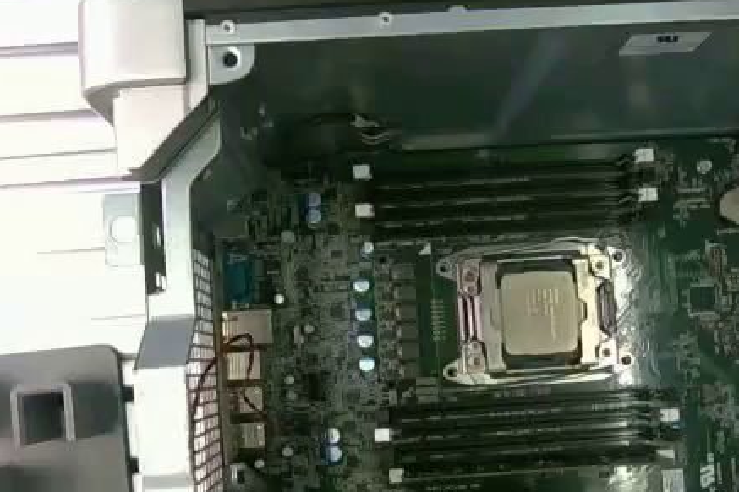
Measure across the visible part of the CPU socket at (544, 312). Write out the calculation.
Real span ~ 8.4 cm
Edge pixels: (457, 318), (614, 308)
Apparent span = sqrt((614 - 457)**2 + (318 - 308)**2) = 157 px
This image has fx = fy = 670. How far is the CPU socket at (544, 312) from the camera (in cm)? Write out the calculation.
Distance = focal length * real span / apparent span = 670 * 8.4 / 157 = 35.8 cm
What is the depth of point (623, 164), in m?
0.358
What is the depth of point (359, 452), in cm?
35.4
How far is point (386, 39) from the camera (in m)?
0.215
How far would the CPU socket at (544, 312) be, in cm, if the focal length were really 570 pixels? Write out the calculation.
Distance = focal length * real span / apparent span = 570 * 8.4 / 157 = 30.5 cm
